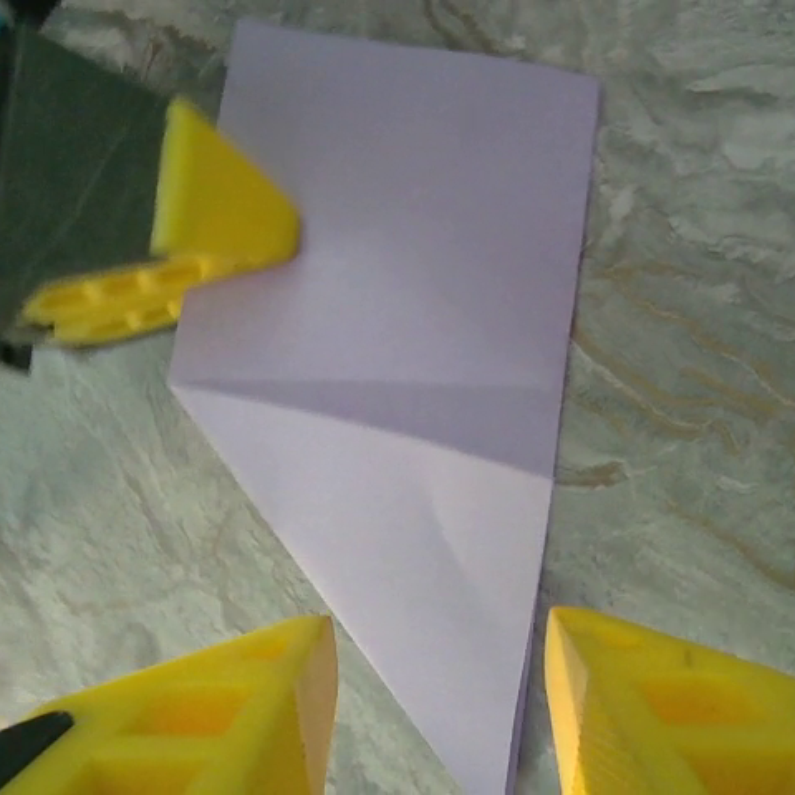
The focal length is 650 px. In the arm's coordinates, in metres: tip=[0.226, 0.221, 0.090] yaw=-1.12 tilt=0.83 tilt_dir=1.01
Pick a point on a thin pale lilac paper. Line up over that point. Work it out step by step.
Thin pale lilac paper: at (371, 381)
Spot straight below the gripper: (598, 604)
Error right in the picture ≈ -0.045 m
Error up in the picture ≈ 0.055 m
Picture right, in the arm's axes = (cos(yaw), sin(yaw)) = (cos(-1.12), sin(-1.12)) = (0.436, -0.900)
Picture up, in the arm's axes = (-sin(yaw), cos(yaw)) = (0.900, 0.436)
Move = error right × picture right + error up × picture up = -0.045 × (0.436, -0.900) + 0.055 × (0.900, 0.436) = (0.030, 0.064) m
Goal = tip + move = (0.226, 0.221) + (0.030, 0.064) = (0.256, 0.285) m
Length of the move = √(0.030² + 0.064²) = 0.071 m
Lined up before the move (within 0.02 m)? 0.071 ≥ 0.02, so no
